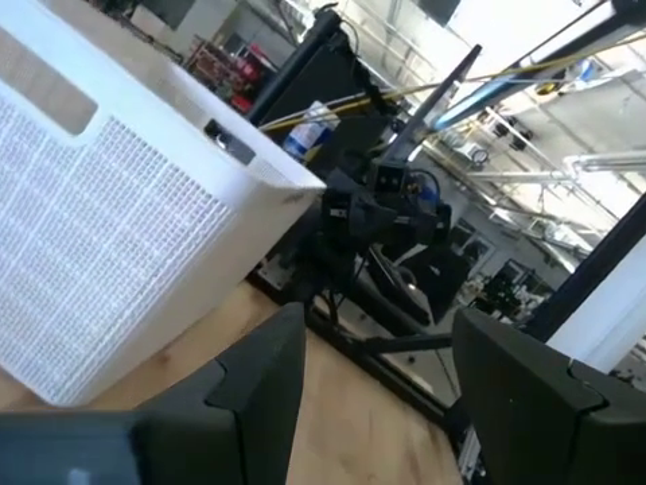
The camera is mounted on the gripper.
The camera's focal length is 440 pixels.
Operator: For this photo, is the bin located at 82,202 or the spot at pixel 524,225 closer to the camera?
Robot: The bin located at 82,202.
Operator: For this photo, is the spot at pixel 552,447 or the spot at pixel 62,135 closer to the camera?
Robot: The spot at pixel 552,447.
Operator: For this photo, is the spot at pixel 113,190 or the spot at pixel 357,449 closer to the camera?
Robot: The spot at pixel 113,190.
